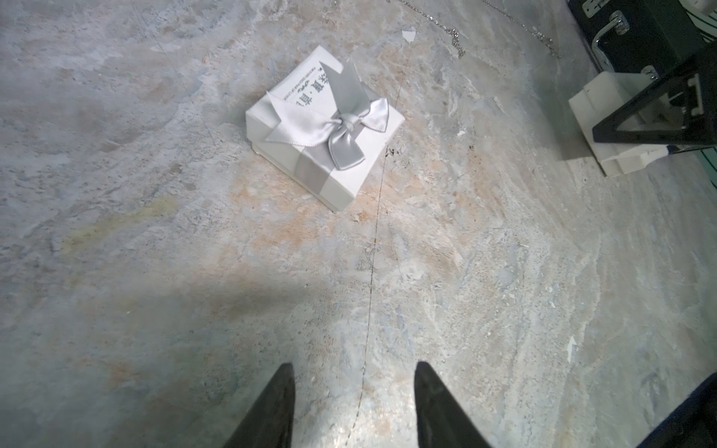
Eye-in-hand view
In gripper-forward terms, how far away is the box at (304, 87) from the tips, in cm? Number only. 10.8
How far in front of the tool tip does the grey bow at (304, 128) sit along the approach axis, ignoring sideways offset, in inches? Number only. 3.3
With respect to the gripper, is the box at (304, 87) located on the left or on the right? left
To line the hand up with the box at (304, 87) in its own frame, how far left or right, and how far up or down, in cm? left 2.9, up 9.0
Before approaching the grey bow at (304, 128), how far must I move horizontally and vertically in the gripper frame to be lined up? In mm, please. left 27, up 72
